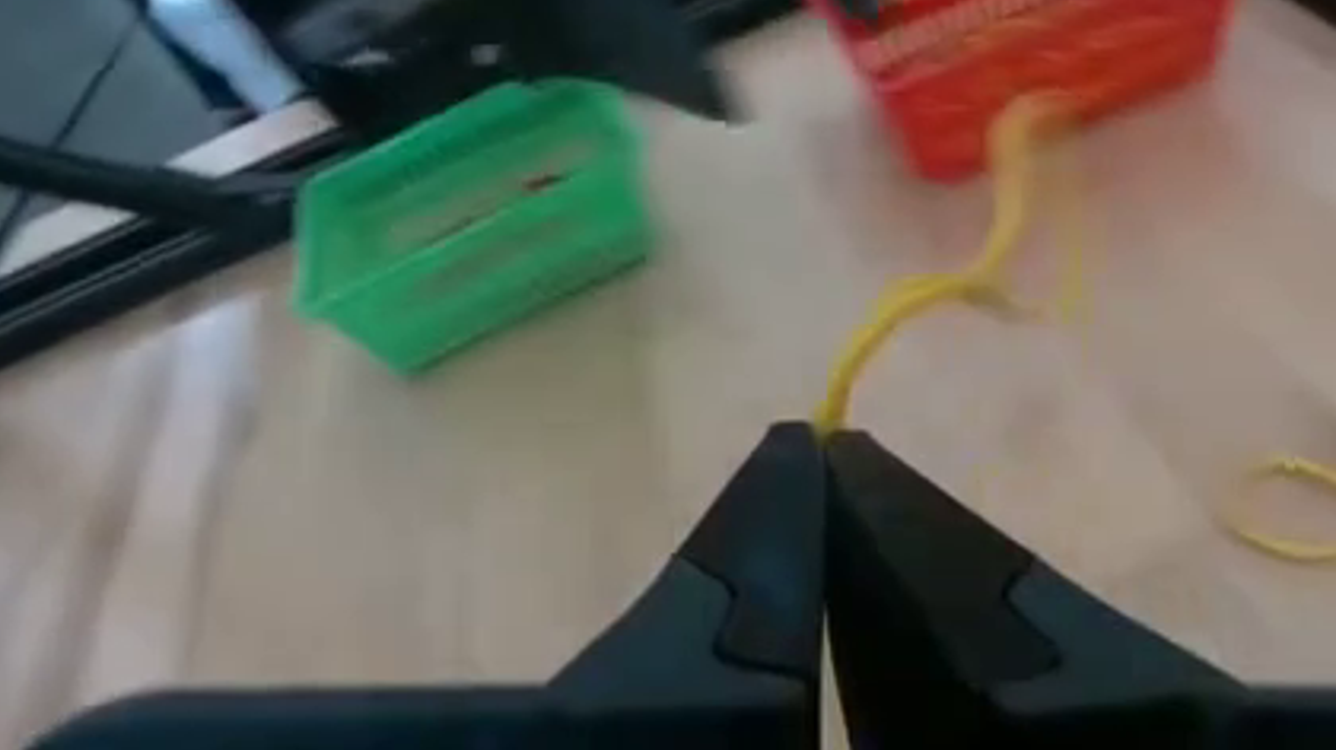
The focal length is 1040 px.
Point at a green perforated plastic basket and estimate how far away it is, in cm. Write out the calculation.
Location: (459, 255)
Opposite edges: (297, 307), (634, 141)
Size in pixels = √((634 − 297)² + (307 − 141)²) = 376 px
Physical size ≈ 15.0 cm
Distance = focal length × physical size / size in pixels = 1040 × 15.0 / 376 = 41.5 cm
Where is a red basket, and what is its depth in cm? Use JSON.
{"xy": [1095, 30], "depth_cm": 37.9}
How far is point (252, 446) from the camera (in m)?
0.45
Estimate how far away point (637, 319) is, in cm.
41.9
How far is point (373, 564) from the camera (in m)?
0.37
